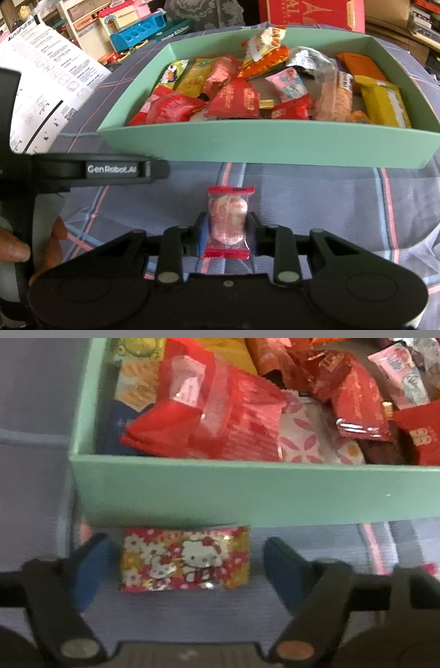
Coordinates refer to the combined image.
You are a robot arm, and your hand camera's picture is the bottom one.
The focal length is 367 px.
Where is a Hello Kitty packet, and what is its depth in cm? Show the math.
Location: (185, 558)
Endpoints: (120, 560), (249, 558)
Span in pixels = sqrt((249 - 120)^2 + (560 - 558)^2) = 129 px
Physical span ≈ 5.7 cm
Distance from the camera = focal length * physical span / span in pixels = 367 * 5.7 / 129 = 16.2 cm
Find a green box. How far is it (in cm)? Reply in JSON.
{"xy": [281, 493], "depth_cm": 14.8}
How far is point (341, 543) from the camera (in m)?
0.178
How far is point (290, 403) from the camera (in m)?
0.213
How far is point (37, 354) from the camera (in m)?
0.231
